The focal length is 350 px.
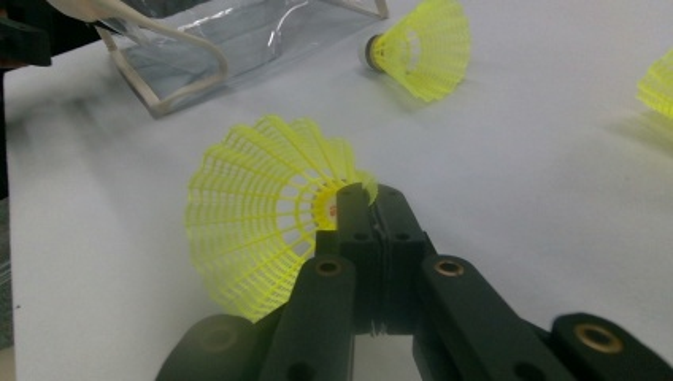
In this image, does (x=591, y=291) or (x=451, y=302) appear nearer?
(x=451, y=302)

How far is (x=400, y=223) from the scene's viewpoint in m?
0.089

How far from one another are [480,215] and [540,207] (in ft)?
0.092

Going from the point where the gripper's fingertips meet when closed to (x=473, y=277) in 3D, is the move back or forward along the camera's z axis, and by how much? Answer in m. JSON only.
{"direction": "back", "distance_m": 0.043}

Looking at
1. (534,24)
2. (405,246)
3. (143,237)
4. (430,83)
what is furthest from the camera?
(534,24)

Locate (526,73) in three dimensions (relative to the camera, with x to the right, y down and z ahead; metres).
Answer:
(0.134, -0.083, 0.240)

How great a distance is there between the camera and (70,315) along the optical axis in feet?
0.535

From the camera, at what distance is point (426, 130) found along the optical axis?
214mm

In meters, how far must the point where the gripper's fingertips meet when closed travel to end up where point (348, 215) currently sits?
0.018

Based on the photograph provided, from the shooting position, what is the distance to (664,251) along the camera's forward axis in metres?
0.137

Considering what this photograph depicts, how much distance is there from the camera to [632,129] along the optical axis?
0.613ft

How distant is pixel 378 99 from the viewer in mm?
248

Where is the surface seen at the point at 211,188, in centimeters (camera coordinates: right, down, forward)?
(-5.2, -0.1, 14.6)

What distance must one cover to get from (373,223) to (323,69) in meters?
0.234

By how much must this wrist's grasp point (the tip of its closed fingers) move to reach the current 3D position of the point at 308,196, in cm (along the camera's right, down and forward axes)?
(-2.2, -0.6, 5.2)

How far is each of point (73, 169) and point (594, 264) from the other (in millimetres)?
320

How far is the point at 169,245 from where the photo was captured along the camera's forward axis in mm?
184

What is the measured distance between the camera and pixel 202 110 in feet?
0.912

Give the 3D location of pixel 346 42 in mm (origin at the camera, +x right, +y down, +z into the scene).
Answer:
(11, -142, 326)

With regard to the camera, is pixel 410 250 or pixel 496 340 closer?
pixel 496 340

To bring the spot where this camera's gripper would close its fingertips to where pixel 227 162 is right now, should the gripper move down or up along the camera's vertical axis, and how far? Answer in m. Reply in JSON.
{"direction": "up", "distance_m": 0.020}

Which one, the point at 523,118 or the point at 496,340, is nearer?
the point at 496,340

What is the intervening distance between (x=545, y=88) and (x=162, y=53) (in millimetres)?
364

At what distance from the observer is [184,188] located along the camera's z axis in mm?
214

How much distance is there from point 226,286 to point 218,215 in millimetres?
31

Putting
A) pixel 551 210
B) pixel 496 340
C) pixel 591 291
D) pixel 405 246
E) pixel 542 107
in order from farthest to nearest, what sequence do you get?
pixel 542 107
pixel 551 210
pixel 591 291
pixel 405 246
pixel 496 340
